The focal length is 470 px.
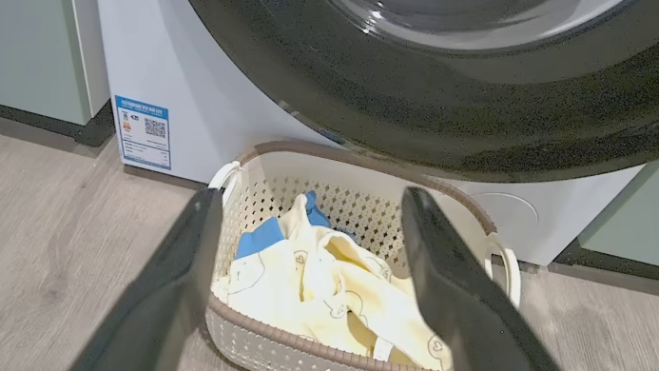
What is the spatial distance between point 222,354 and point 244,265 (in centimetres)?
10.6

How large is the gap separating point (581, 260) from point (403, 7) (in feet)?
1.495

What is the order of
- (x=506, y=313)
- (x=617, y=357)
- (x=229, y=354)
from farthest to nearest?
(x=617, y=357), (x=229, y=354), (x=506, y=313)

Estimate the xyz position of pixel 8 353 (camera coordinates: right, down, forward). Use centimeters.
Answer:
(-33.1, 17.3, 47.8)

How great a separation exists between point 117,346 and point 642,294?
0.790 metres

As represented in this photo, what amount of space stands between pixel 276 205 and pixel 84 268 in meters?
0.241

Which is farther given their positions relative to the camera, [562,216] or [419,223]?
[562,216]

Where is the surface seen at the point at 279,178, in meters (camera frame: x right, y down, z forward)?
(-0.060, -0.008, 0.544)

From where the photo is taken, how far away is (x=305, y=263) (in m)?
0.465

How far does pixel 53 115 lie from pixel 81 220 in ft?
0.457

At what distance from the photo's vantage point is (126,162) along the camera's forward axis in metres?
0.627

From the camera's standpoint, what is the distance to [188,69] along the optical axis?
0.486 metres

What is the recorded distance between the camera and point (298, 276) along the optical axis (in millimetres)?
460

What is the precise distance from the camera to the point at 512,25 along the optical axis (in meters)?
0.408

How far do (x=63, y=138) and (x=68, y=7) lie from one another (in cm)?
28.0

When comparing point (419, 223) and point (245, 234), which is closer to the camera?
point (419, 223)

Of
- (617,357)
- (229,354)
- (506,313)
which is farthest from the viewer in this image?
(617,357)

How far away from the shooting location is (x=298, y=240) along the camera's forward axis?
0.472m

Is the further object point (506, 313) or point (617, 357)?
point (617, 357)

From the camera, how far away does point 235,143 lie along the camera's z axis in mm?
559

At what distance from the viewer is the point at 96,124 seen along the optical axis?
629 millimetres

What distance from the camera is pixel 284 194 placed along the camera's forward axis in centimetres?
55.4

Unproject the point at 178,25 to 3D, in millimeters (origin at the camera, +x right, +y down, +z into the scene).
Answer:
(-152, -160, 446)
